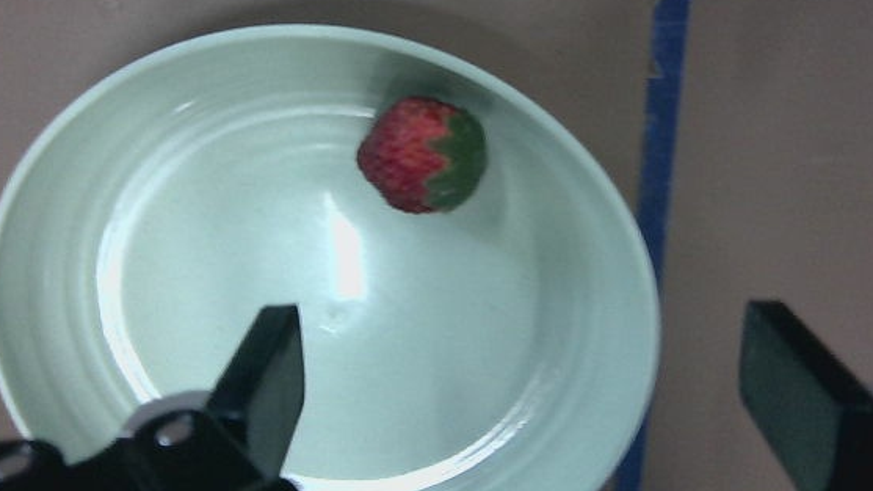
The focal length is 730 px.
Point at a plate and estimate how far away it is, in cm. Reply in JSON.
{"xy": [480, 336], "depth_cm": 23.2}
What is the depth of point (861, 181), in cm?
21.8
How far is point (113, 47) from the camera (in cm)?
20.8
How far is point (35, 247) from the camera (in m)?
0.211
